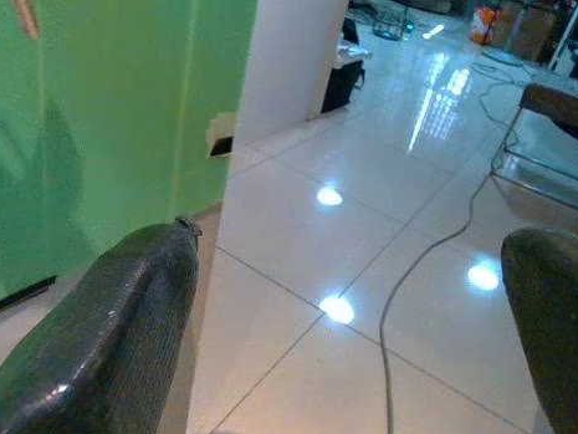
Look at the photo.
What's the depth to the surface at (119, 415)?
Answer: Approximately 6.5 cm.
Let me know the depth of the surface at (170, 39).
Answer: Approximately 34.0 cm.
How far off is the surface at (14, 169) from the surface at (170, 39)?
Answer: Approximately 12.9 cm.
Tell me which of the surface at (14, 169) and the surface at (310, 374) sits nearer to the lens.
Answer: The surface at (14, 169).
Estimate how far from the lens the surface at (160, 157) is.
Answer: Approximately 39.1 cm.
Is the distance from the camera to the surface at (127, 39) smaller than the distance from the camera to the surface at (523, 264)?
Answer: No.
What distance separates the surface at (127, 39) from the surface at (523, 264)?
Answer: Approximately 28.6 cm.
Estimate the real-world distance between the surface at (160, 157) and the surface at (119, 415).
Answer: Approximately 34.2 cm.
